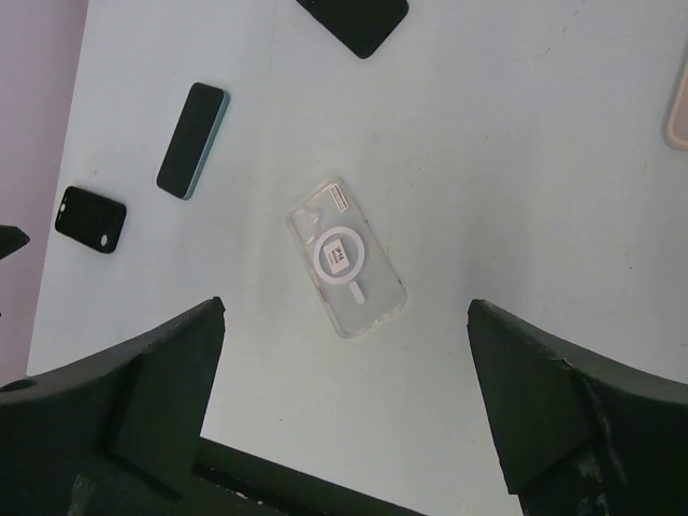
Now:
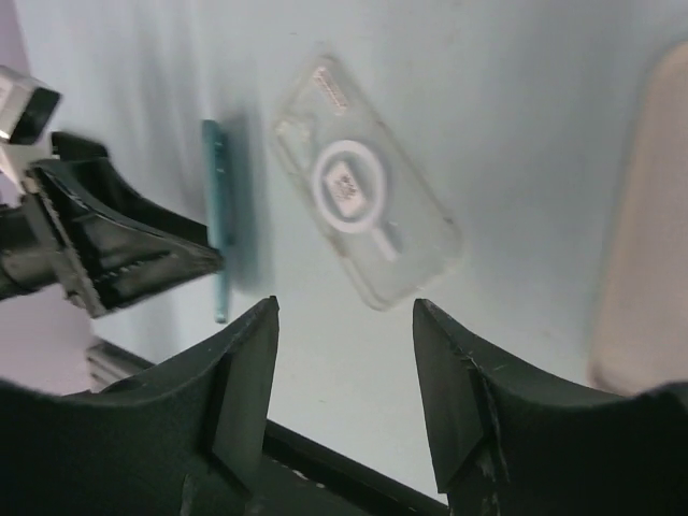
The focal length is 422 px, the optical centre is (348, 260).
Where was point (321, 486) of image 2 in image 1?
[262, 503]
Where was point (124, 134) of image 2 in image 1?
[150, 199]
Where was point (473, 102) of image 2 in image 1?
[422, 218]
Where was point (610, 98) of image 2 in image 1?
[488, 226]
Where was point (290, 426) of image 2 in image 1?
[243, 446]
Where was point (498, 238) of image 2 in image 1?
[427, 293]
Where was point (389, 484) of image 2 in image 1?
[326, 487]
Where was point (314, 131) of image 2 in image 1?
[320, 219]
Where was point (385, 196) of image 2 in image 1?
[362, 263]
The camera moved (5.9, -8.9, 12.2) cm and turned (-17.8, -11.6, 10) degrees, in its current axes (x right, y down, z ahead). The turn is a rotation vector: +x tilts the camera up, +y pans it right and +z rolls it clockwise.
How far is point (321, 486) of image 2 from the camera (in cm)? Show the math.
In image 1: (262, 503)
Lens distortion: small
Corrected for the turn = (262, 503) rotated by (17.8, 11.6, -10) degrees = (381, 352)
Disparity in y = 352 - 486 = -134 px
Pixels from centre = 352 - 260 = 92 px
Depth = (focal length * move down - pixels from centre * move ahead) / disparity = (422 * (-8.9) - 92 * 12.2) / (-134) = (-3755.8 - 1122.4) / (-134) = -4878.2 / (-134) = 36.4 cm
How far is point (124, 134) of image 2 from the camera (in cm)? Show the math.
In image 1: (150, 199)
Lens distortion: small
Corrected for the turn = (150, 199) rotated by (17.8, 11.6, -10) degrees = (216, 95)
Disparity in x = 216 - 124 = 92 px
Pixels from centre = 216 - 348 = -132 px
Depth = (focal length * move right - pixels from centre * move ahead) / disparity = (422 * 5.9 - (-132) * 12.2) / 92 = (2489.8 - (-1610.4)) / 92 = 4100.2 / 92 = 44.6 cm
